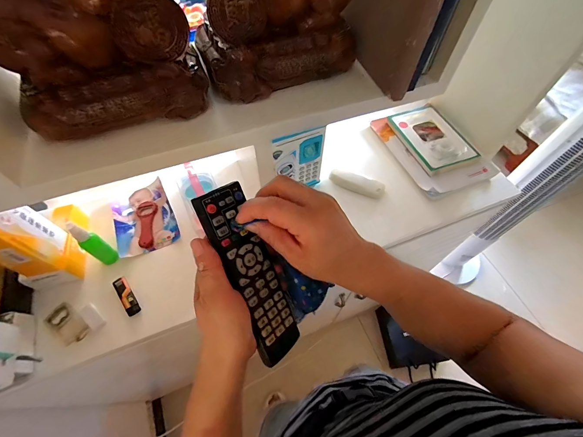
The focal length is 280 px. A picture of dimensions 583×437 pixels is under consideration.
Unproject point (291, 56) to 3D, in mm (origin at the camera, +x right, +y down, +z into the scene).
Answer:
(1, -214, 377)

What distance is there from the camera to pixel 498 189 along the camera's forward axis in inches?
27.64

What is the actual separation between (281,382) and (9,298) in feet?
4.368

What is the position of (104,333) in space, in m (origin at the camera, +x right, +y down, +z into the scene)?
(-0.331, 0.204, 0.504)

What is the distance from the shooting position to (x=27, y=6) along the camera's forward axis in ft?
0.871

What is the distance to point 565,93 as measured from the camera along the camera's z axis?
5.801 ft

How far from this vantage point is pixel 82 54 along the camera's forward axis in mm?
302

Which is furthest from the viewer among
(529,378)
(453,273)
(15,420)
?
(453,273)

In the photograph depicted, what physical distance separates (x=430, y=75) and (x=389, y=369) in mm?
1260

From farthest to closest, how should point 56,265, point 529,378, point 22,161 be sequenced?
point 56,265 → point 22,161 → point 529,378

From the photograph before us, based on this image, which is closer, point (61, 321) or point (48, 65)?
point (48, 65)

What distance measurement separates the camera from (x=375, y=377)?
42.8 centimetres

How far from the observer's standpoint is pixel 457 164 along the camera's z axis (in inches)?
27.15

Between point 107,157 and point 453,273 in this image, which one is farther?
point 453,273

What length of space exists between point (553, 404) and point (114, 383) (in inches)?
49.39

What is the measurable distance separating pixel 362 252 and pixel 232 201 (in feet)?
0.424

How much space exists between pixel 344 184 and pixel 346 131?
0.190 m

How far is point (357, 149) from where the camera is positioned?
75.4 cm

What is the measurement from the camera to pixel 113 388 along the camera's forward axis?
103.2 cm

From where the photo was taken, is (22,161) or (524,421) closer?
(524,421)

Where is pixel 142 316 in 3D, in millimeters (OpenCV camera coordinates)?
(-276, 182, 527)

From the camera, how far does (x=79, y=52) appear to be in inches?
11.83

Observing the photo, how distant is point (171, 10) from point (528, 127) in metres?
2.067
